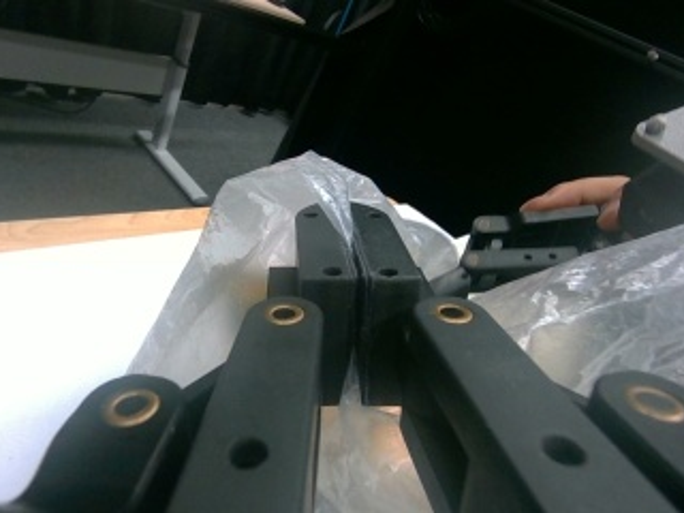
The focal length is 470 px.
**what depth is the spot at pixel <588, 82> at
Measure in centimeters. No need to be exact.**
114

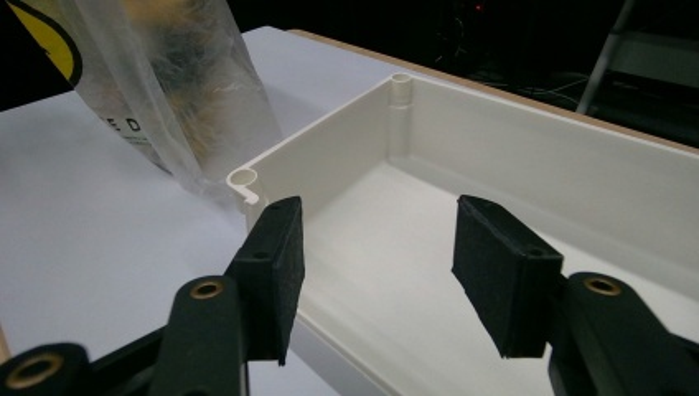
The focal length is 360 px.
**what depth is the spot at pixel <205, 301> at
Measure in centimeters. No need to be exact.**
6

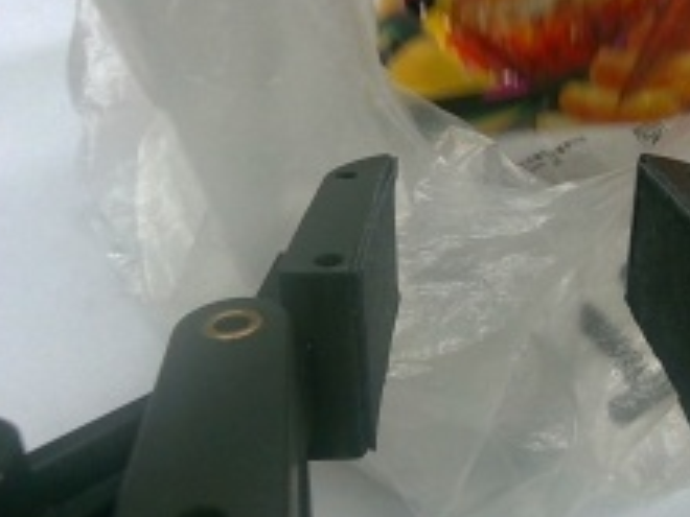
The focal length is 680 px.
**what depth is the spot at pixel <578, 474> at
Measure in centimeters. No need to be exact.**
16

